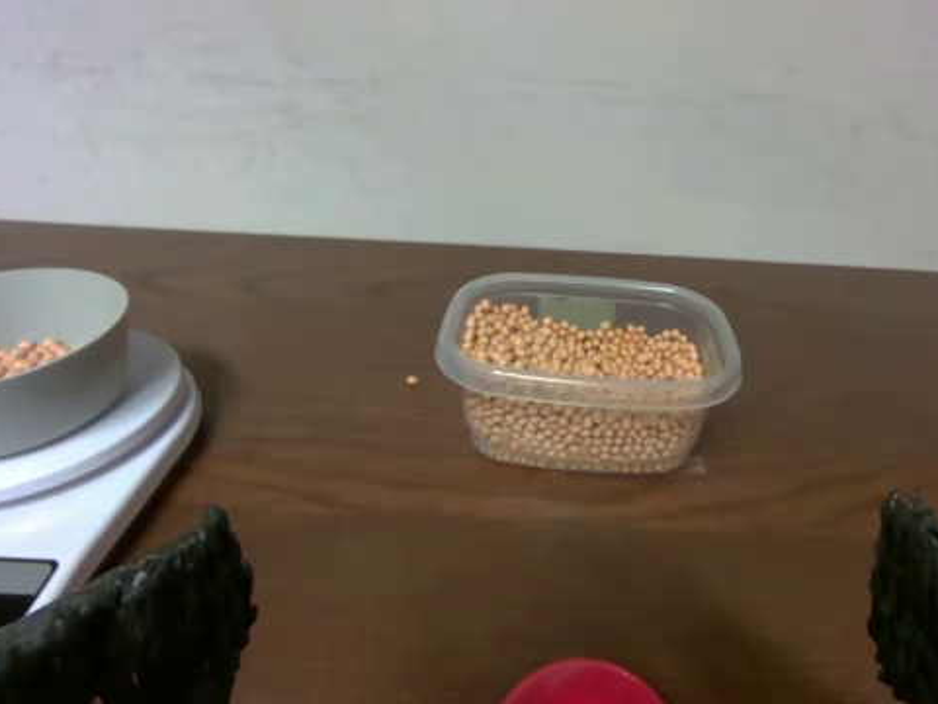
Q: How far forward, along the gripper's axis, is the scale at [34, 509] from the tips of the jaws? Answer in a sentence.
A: The approach-axis offset between the TCP and the scale at [34, 509] is 6.0 in.
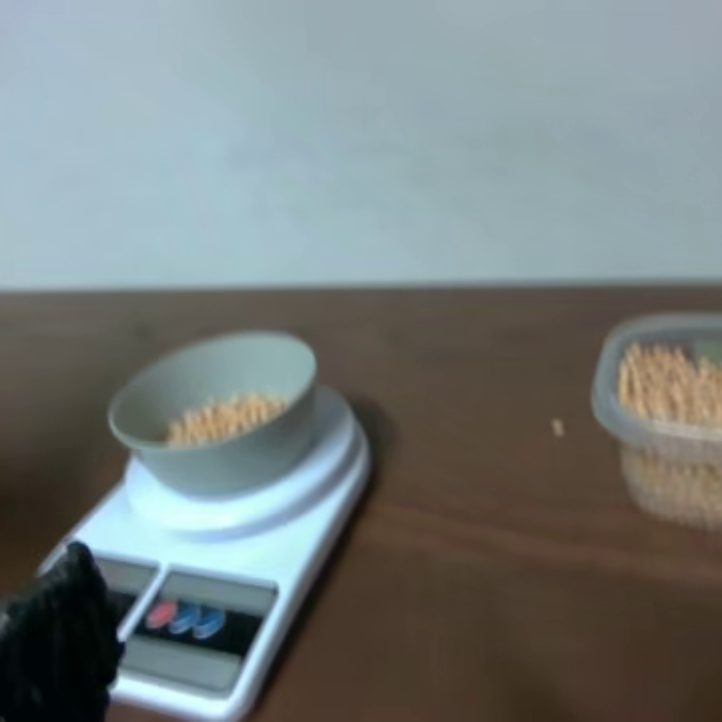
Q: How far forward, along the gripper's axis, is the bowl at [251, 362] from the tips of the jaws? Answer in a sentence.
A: The approach-axis offset between the TCP and the bowl at [251, 362] is 12.1 in.
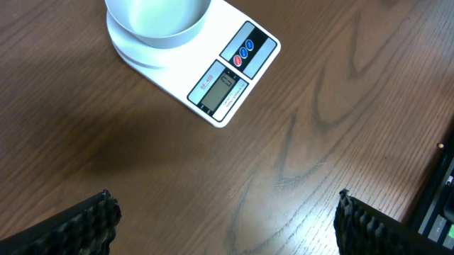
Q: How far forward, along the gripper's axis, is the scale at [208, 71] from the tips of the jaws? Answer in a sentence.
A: The approach-axis offset between the TCP and the scale at [208, 71] is 9.2 in.
